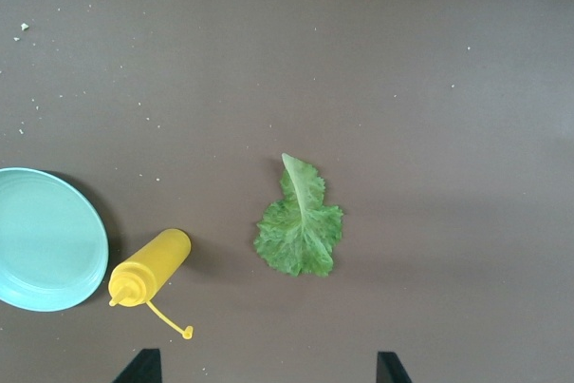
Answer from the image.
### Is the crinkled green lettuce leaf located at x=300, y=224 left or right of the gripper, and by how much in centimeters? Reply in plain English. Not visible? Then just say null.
Around 1.9 centimeters right.

